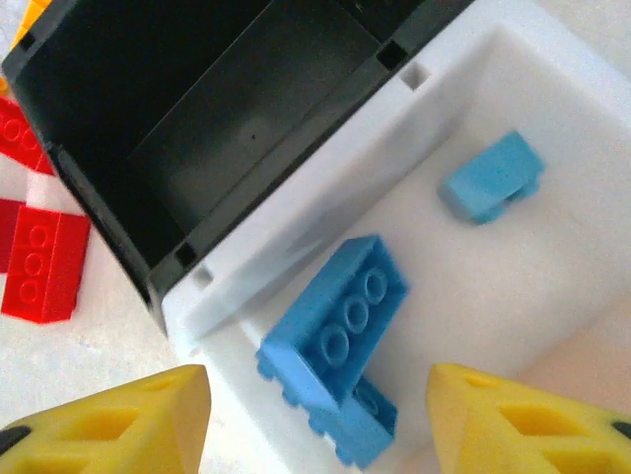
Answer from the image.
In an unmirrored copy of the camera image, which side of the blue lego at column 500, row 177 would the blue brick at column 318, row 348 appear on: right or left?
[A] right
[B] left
[B]
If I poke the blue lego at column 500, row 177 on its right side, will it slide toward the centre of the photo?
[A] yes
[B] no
[A]
